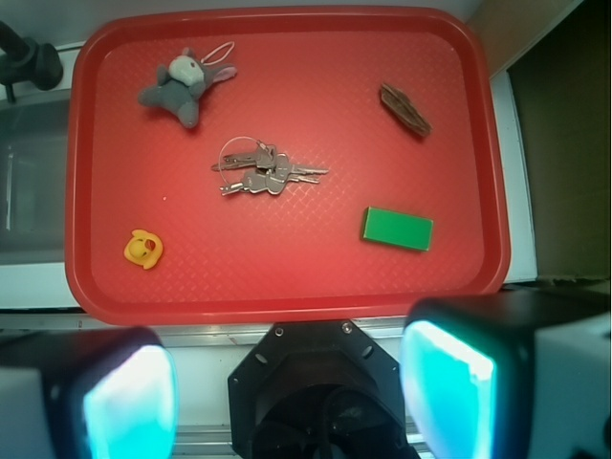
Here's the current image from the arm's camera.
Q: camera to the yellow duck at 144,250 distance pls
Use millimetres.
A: 279 mm
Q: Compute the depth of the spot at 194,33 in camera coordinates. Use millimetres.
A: 310 mm
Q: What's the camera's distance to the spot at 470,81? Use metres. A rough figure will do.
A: 0.31 m
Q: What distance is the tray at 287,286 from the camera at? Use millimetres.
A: 294 mm
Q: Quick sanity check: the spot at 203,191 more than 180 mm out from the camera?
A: yes
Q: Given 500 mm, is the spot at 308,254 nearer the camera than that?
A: yes
